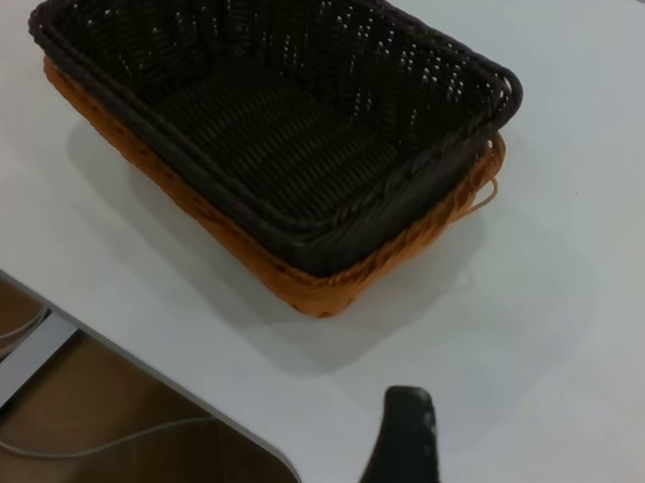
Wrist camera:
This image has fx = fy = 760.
Input: Find the depth of the point at (428, 34). A rough figure will do.
Output: about 507 millimeters
Input: I want to know how far the point at (604, 387) is from the camera. A rough figure will do.
Output: about 511 millimeters
Input: Verify: the point at (113, 314) has smaller depth from the camera than the point at (540, 28).
Output: yes
Input: How far back from the lens is the point at (301, 88)? A rough figure will do.
Output: about 620 millimeters
Input: Estimate the distance from the camera to the point at (454, 259). A rough figure will do.
Output: about 568 millimeters
Input: Find the depth of the point at (348, 254). A rough figure will do.
Output: about 430 millimeters
Input: How far are the point at (301, 88) and the point at (113, 314) from each other? A rough figure will do.
Output: about 233 millimeters
Input: Quick check: how far is the point at (540, 28) from the point at (348, 254)? A rough figure will do.
Output: about 405 millimeters
